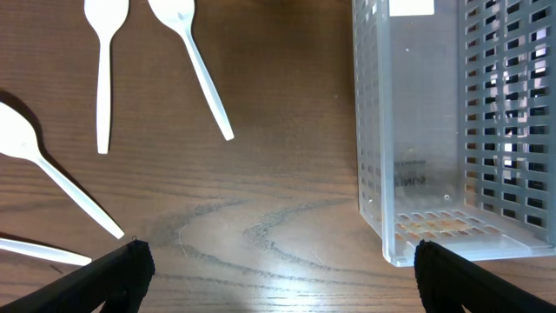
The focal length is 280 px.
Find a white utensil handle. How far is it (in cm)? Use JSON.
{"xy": [80, 196], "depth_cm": 26.2}
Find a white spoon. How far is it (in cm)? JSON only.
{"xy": [18, 137], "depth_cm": 25.0}
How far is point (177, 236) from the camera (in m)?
0.272
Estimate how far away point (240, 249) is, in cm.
27.7
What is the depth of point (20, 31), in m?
0.249
